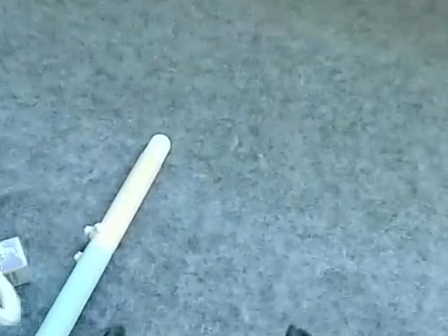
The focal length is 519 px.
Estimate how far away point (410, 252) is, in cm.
25.6
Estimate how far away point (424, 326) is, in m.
0.24
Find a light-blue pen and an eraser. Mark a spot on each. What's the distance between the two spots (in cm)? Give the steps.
Light-blue pen: at (94, 259), depth ≈ 23.2 cm
Eraser: at (5, 254), depth ≈ 22.4 cm
Offset across the image ≈ 3.7 cm
Depth offset = 23.2 − 22.4 = 0.8 cm
Total distance = √(offset across the image² + depth offset²) = √(3.7² + 0.8²) = 3.8 cm
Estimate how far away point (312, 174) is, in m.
0.27
